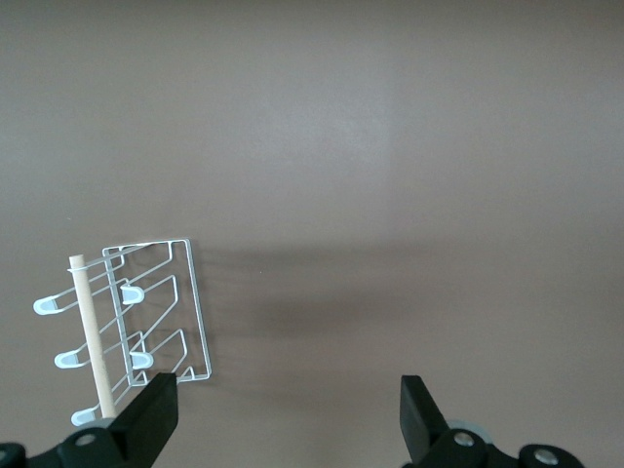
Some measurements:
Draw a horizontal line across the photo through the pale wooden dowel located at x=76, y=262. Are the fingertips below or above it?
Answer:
below
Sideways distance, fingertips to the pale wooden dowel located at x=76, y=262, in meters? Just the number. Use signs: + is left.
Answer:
0.249
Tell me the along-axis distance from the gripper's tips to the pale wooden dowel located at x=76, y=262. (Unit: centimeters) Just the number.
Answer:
24.5
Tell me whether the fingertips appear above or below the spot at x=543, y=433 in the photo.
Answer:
above
